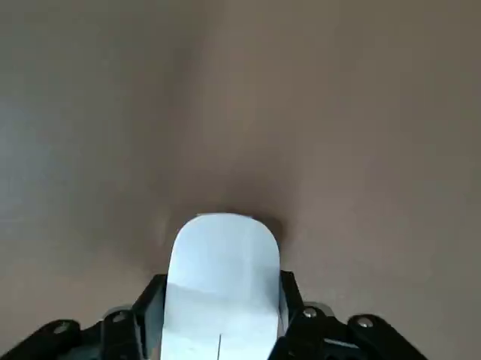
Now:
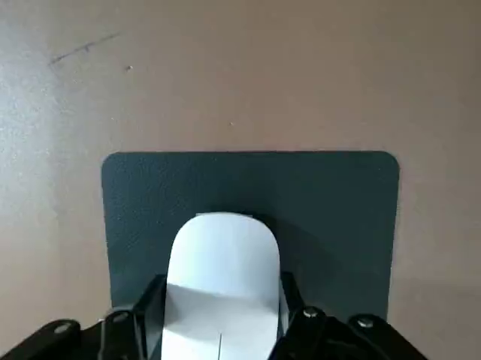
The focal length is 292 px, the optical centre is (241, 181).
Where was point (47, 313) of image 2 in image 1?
out of view
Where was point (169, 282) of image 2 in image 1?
moved
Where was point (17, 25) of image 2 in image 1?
out of view
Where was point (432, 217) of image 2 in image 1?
out of view
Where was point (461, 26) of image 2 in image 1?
out of view
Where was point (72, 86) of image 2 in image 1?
out of view
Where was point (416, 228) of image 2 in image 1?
out of view
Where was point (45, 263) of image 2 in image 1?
out of view
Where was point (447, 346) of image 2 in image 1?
out of view
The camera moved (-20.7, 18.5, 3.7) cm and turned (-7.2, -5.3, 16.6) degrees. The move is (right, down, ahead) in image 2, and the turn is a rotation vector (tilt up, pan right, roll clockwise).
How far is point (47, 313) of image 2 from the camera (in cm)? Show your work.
Match in image 1: out of view, so can't triangulate
Depth by eye ≈ 17.3 cm
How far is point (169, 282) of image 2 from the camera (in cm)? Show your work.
Match in image 1: it moved, so can't triangulate
Depth by eye ≈ 14.3 cm
